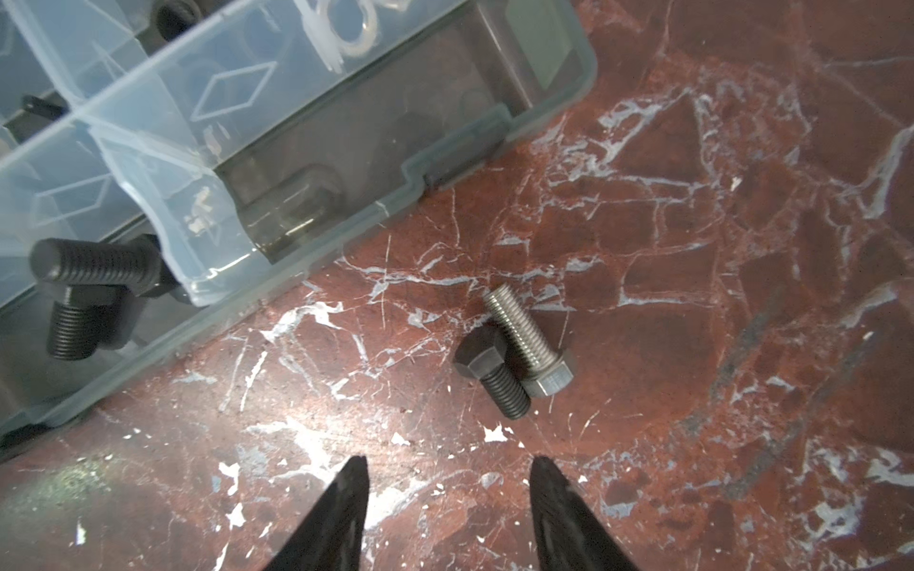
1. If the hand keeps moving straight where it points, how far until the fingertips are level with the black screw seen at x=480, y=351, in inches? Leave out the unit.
2.1
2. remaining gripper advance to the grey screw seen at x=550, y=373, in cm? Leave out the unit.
4.9
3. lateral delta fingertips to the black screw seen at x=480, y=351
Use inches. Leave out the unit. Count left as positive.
-0.7
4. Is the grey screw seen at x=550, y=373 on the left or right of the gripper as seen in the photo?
right
